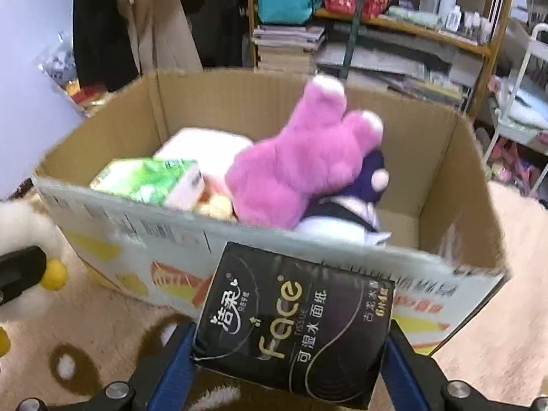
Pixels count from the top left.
<question>What's the actual width across the black tissue pack at pixel (x=295, y=327)?
a: 4.6 inches
b: 2.4 inches</question>
<answer>b</answer>
<question>The shelf at pixel (x=430, y=32) vs the black tissue pack at pixel (x=295, y=327), which is nearer the lens?
a: the black tissue pack
b: the shelf</question>
<answer>a</answer>
<question>Could you tell me how far apart the shelf at pixel (x=430, y=32) and the black tissue pack at pixel (x=295, y=327) really are?
a: 18.7 inches
b: 33.7 inches
c: 10.3 inches
d: 5.7 inches</question>
<answer>b</answer>
